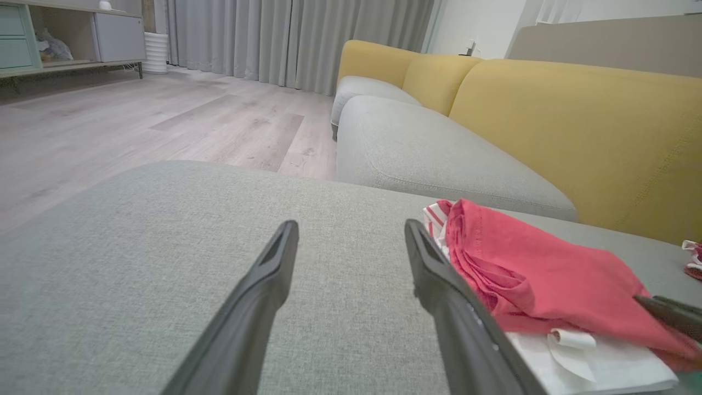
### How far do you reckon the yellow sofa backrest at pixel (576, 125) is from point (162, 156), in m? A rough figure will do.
1.50

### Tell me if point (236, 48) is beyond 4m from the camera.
No

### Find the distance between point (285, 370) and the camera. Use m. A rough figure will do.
0.15

